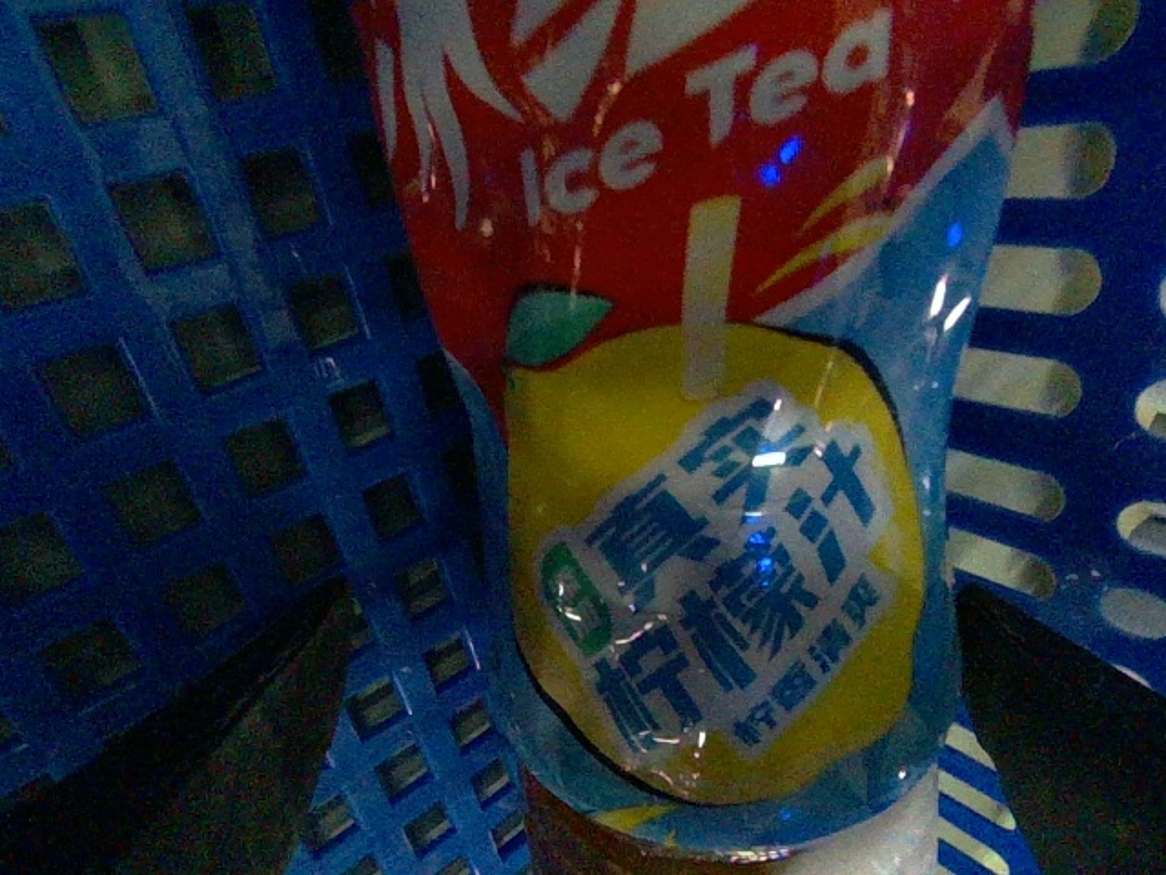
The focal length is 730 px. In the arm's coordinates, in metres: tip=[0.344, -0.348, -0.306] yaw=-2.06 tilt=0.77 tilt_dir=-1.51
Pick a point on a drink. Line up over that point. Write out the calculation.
Drink: pixel (729, 456)
Going straight down, the gripper lands at: (640, 608)
Error right in the picture ≈ -0.016 m, after correcting for the viewing angle (in raw pixels, the point is right of the landing spot)
Error up in the picture ≈ 0.026 m
Picture right, in the arm's axes = (cos(yaw), sin(yaw)) = (cos(-2.06), sin(-2.06)) = (-0.470, -0.883)
Picture up, in the arm's axes = (-sin(yaw), cos(yaw)) = (0.883, -0.470)
Move = error right × picture right + error up × picture up = -0.016 × (-0.470, -0.883) + 0.026 × (0.883, -0.470) = (0.030, 0.002) m
New position = tip + move = (0.344, -0.348) + (0.030, 0.002) = (0.374, -0.346) m
Length of the move = √(0.030² + 0.002²) = 0.030 m
Already lined up (within 0.02 m)? 0.030 ≥ 0.02, so no
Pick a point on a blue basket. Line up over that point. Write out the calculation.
Blue basket: pixel (183, 365)
Going straight down, the gripper lands at: (640, 608)
Error right in the picture ≈ -0.049 m
Error up in the picture ≈ 0.033 m
Picture right, in the arm's axes = (cos(yaw), sin(yaw)) = (cos(-2.06), sin(-2.06)) = (-0.470, -0.883)
Picture up, in the arm's axes = (-sin(yaw), cos(yaw)) = (0.883, -0.470)
Move = error right × picture right + error up × picture up = -0.049 × (-0.470, -0.883) + 0.033 × (0.883, -0.470) = (0.052, 0.028) m
New position = tip + move = (0.344, -0.348) + (0.052, 0.028) = (0.396, -0.320) m
Length of the move = √(0.052² + 0.028²) = 0.059 m
Already lined up (within 0.02 m)? 0.059 ≥ 0.02, so no
